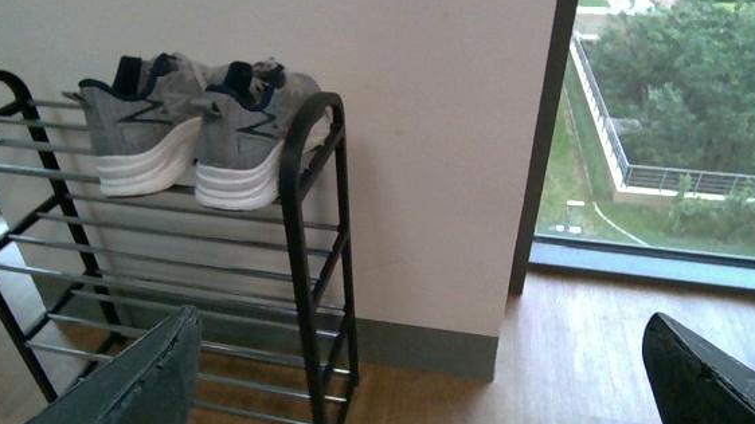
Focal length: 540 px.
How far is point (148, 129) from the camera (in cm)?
53.2
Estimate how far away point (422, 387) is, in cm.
96.8
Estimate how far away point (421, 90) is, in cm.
63.4
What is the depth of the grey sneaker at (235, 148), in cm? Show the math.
True size ≈ 16.4 cm
Edge pixels: (212, 207), (271, 59)
Apparent size = √((271 − 212)² + (207 − 59)²) = 159 px
Distance = focal length × true size ÷ apparent size = 540 × 16.4 ÷ 159 = 55.7 cm
